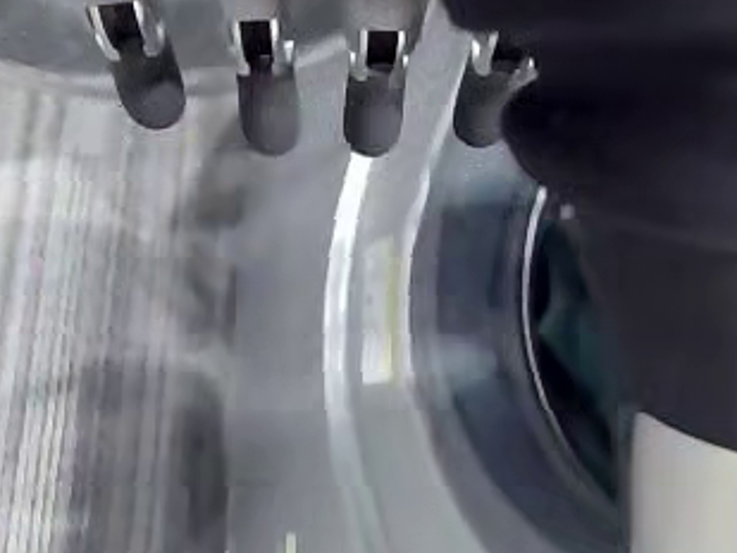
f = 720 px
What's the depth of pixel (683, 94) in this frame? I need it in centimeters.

5.6 centimeters

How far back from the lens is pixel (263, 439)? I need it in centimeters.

62.3 centimeters

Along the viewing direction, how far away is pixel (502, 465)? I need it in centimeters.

41.8 centimeters

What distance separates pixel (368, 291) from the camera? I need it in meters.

0.515 meters

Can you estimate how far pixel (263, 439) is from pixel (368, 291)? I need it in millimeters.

188 millimeters

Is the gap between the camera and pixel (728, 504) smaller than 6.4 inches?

Yes

